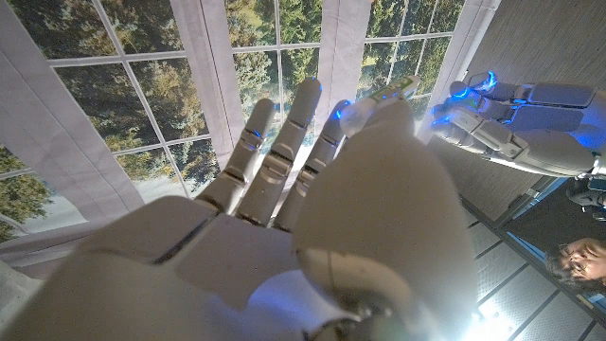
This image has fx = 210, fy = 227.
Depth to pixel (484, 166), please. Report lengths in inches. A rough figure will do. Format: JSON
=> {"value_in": 71}
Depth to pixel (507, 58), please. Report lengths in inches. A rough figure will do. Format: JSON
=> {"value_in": 58}
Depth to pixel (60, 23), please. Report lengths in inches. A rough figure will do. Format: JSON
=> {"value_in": 14}
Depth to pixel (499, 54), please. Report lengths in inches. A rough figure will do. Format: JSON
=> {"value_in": 59}
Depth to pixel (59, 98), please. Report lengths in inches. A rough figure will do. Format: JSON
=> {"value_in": 17}
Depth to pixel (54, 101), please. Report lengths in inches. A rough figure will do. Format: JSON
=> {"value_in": 17}
